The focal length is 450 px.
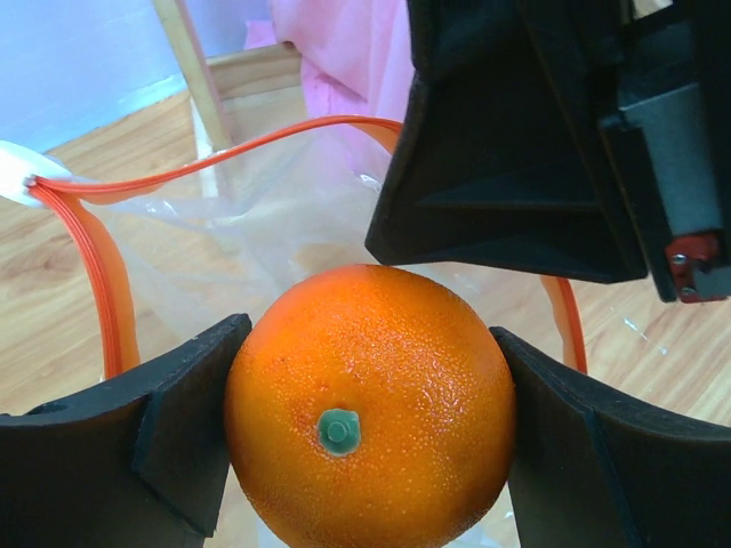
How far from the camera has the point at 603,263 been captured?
0.100 m

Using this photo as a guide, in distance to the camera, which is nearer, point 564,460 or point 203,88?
point 564,460

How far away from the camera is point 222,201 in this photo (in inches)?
17.64

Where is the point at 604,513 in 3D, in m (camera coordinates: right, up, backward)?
(0.038, -0.039, -0.073)

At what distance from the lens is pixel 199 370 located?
0.102 metres

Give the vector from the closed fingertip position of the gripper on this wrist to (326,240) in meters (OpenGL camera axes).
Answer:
(-0.044, 0.055, -0.281)

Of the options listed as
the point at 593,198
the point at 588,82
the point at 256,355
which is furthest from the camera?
the point at 256,355

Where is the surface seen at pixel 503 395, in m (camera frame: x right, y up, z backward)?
(0.031, -0.028, -0.105)

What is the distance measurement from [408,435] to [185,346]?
2.45 inches

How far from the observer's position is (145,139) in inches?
19.77

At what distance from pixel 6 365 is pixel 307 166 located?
32.1cm

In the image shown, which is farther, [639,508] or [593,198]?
[593,198]

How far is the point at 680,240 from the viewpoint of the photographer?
0.073 metres

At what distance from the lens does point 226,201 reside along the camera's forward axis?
0.448 metres

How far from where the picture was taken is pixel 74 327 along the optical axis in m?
0.390

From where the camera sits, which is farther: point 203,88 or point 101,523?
point 203,88

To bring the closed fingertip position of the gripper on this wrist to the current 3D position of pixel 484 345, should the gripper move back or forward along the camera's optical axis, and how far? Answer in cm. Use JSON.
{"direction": "back", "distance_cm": 4.1}

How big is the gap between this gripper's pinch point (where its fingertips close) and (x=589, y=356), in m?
0.288

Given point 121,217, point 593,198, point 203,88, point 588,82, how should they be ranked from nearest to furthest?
point 588,82, point 593,198, point 203,88, point 121,217

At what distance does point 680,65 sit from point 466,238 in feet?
0.233

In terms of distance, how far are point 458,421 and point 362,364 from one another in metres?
0.023

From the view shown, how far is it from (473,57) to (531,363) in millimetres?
71

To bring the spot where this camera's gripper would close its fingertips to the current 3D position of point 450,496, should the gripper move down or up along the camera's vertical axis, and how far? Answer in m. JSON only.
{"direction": "down", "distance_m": 0.027}

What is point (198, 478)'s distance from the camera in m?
0.102

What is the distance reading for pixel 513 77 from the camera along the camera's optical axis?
81 millimetres

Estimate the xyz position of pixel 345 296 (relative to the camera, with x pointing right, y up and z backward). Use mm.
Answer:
(-6, -4, -107)
